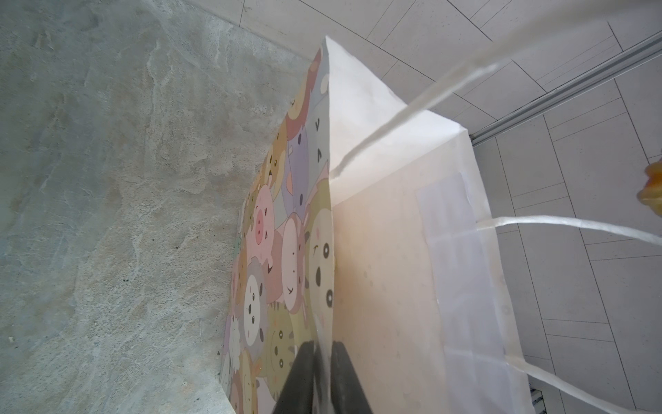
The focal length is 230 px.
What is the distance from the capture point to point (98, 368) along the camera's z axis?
22.9 cm

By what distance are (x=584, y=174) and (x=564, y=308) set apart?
325mm

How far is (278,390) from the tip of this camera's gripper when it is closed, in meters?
0.042

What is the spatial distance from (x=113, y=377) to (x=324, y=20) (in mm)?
609

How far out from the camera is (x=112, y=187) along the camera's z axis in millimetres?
268

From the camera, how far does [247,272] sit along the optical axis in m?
0.205

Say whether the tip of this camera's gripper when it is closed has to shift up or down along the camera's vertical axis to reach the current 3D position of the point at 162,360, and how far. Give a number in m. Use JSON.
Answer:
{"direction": "down", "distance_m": 0.096}

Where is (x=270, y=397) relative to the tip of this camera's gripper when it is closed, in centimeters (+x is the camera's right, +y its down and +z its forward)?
(-2.7, 3.8, 2.9)

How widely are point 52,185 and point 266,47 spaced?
0.370m

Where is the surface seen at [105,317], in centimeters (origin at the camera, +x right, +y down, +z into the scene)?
(-22.6, 9.6, 24.0)

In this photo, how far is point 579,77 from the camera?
594mm

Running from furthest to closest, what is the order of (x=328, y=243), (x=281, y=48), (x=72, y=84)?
(x=281, y=48)
(x=72, y=84)
(x=328, y=243)

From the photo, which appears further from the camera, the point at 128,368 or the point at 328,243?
the point at 128,368

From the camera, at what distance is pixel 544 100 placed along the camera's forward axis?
65.4cm

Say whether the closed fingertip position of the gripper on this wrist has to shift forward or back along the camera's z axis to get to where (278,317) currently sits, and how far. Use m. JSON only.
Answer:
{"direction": "forward", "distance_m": 0.034}

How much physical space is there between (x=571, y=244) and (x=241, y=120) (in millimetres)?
836

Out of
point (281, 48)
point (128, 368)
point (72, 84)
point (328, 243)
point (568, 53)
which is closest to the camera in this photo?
point (328, 243)

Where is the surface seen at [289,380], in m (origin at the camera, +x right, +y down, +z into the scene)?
(-0.010, 0.048, 0.073)

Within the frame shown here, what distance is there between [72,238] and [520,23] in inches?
31.80

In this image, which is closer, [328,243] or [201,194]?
[328,243]

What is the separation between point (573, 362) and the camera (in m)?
0.575

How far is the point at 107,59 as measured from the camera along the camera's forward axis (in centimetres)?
29.6

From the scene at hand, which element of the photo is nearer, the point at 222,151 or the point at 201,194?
the point at 201,194

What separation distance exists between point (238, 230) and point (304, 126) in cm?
24.4

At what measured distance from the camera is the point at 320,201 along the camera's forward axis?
94 mm

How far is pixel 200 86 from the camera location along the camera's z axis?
1.148ft

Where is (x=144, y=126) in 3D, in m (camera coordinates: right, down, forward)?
(-0.230, -0.111, 0.299)
